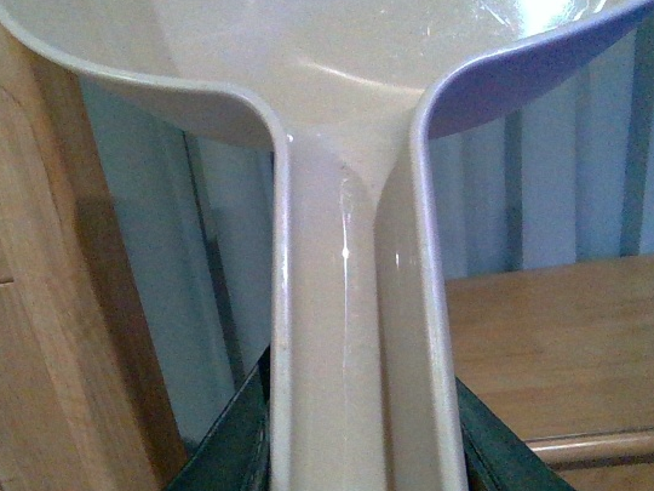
Operator: Depth order question: does the beige dustpan @ <353, 320> come after point <26, 247> going away from the camera?
Robot: no
Operator: What's the camera's distance to point <28, 124>? Roughly is fine. Say it as you would aloud.
Robot: twenty-nine centimetres
Operator: Of the two, point <224, 12> and point <436, 377>, which one is farther back?
Robot: point <224, 12>
Operator: Along the viewing direction, how far away is point <609, 125>? Roughly is fine. Say it as you would aloud.
Robot: seventy-six centimetres
